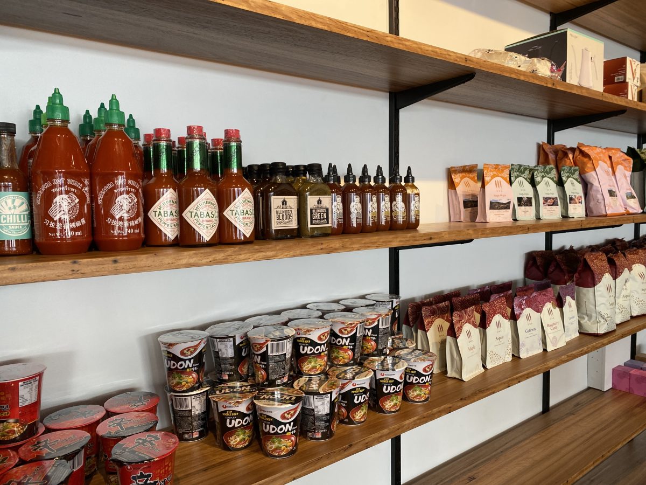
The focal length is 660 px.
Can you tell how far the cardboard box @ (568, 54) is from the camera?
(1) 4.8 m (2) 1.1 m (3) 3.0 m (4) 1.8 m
(4)
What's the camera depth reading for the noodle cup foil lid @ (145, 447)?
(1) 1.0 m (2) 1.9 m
(1)
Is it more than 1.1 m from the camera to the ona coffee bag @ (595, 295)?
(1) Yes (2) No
(1)
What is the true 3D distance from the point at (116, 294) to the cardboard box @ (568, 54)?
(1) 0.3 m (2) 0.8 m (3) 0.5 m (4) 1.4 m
(4)
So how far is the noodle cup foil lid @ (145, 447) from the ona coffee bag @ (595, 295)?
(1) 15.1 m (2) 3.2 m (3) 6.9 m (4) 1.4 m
(4)
